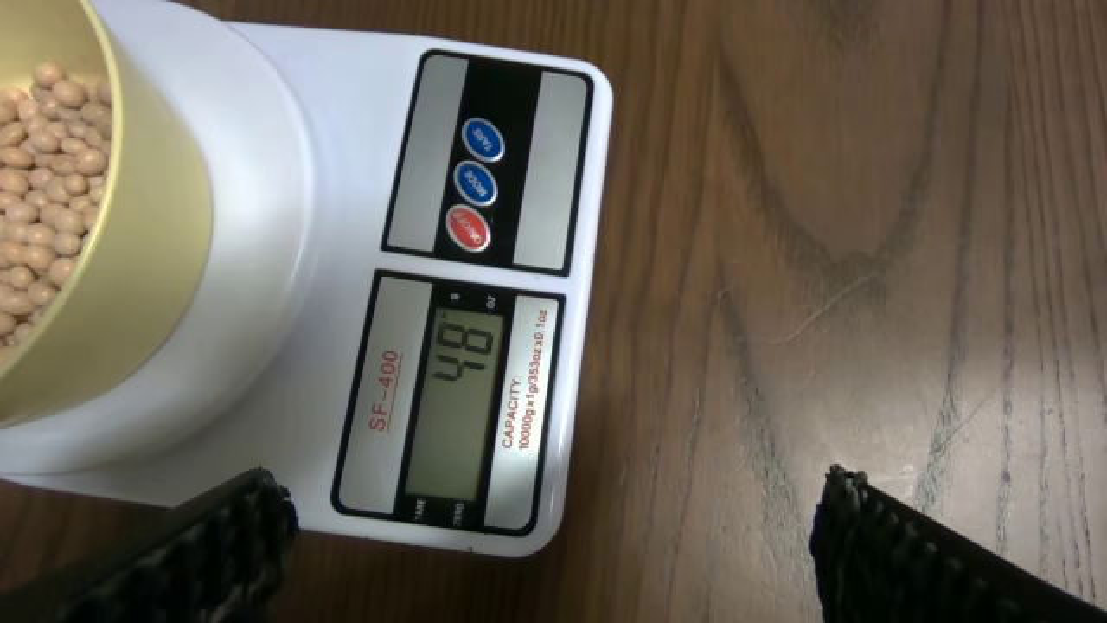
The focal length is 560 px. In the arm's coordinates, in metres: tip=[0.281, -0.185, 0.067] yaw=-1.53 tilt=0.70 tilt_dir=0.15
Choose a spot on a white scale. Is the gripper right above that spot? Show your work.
White scale: at (364, 369)
Going straight down, the gripper lands at: (577, 485)
Gap right in the image ≈ -0.058 m
Gap up in the image ≈ 0.031 m
Image right, in the arm's axes = (cos(yaw), sin(yaw)) = (cos(-1.53), sin(-1.53)) = (0.041, -0.999)
Image up, in the arm's axes = (-sin(yaw), cos(yaw)) = (0.999, 0.041)
Move = gap right × image right + gap up × image up = -0.058 × (0.041, -0.999) + 0.031 × (0.999, 0.041) = (0.029, 0.059) m
Target = tip + move = (0.281, -0.185) + (0.029, 0.059) = (0.310, -0.126) m
Distance to move = √(0.029² + 0.059²) = 0.066 m
Lined up (within 0.02 m)? 0.066 ≥ 0.02, so no
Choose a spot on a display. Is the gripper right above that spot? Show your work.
Display: at (462, 355)
Going straight down, the gripper lands at: (577, 485)
Gap right in the image ≈ -0.031 m
Gap up in the image ≈ 0.036 m
Image right, in the arm's axes = (cos(yaw), sin(yaw)) = (cos(-1.53), sin(-1.53)) = (0.041, -0.999)
Image up, in the arm's axes = (-sin(yaw), cos(yaw)) = (0.999, 0.041)
Move = gap right × image right + gap up × image up = -0.031 × (0.041, -0.999) + 0.036 × (0.999, 0.041) = (0.035, 0.032) m
Target = tip + move = (0.281, -0.185) + (0.035, 0.032) = (0.316, -0.153) m
Distance to move = √(0.035² + 0.032²) = 0.047 m
Lined up (within 0.02 m)? 0.047 ≥ 0.02, so no
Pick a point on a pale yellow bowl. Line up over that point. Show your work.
Pale yellow bowl: at (109, 321)
Going straight down, the gripper lands at: (577, 485)
Gap right in the image ≈ -0.092 m
Gap up in the image ≈ 0.035 m
Image right, in the arm's axes = (cos(yaw), sin(yaw)) = (cos(-1.53), sin(-1.53)) = (0.041, -0.999)
Image up, in the arm's axes = (-sin(yaw), cos(yaw)) = (0.999, 0.041)
Move = gap right × image right + gap up × image up = -0.092 × (0.041, -0.999) + 0.035 × (0.999, 0.041) = (0.031, 0.093) m
Target = tip + move = (0.281, -0.185) + (0.031, 0.093) = (0.312, -0.092) m
Distance to move = √(0.031² + 0.093²) = 0.098 m
Already lined up (within 0.02 m)? 0.098 ≥ 0.02, so no
